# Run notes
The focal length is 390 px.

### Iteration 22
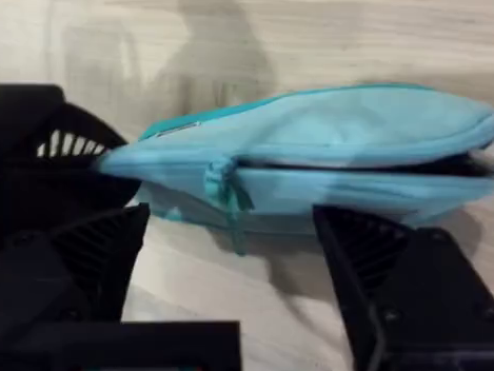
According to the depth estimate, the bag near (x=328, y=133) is 181 mm from the camera.
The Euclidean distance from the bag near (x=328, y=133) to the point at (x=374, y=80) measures 90 mm.
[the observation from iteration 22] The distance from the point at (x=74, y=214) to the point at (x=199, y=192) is 64 mm.

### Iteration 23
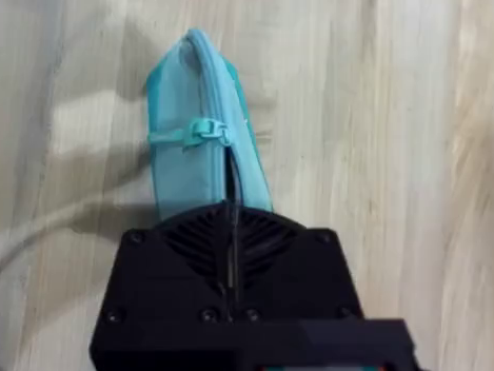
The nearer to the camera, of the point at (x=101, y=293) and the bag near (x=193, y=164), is the bag near (x=193, y=164).
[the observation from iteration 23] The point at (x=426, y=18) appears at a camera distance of 385 mm.
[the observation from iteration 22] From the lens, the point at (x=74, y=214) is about 186 mm away.
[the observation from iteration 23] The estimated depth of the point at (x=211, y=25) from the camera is 334 mm.
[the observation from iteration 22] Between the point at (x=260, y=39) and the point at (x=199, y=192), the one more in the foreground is the point at (x=199, y=192).
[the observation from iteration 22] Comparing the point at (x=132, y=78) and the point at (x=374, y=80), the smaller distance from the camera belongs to the point at (x=374, y=80).
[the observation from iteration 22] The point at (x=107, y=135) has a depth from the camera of 228 mm.
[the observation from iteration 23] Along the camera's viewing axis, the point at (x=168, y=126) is 280 mm out.
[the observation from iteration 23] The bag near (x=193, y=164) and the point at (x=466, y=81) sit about 304 mm from each other.
